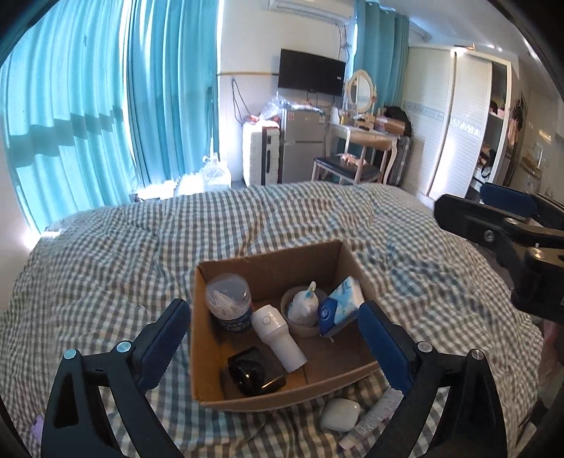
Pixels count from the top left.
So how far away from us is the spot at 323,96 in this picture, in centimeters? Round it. ~188 cm
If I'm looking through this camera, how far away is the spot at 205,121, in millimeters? ~1844 mm
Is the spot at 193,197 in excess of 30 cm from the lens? Yep
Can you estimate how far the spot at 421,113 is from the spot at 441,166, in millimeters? ~689 mm
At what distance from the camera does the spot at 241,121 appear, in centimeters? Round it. ~188 cm
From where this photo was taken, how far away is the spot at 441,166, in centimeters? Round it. ~182 cm
